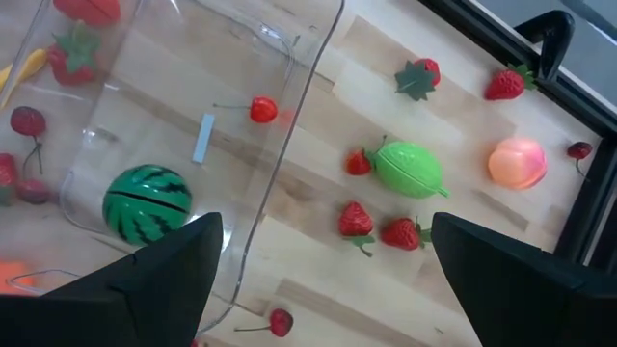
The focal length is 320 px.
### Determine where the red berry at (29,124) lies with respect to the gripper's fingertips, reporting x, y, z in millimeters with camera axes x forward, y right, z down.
(139, -232, -57)

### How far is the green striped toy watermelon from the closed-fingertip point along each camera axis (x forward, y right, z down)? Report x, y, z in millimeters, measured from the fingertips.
(124, -130, 2)

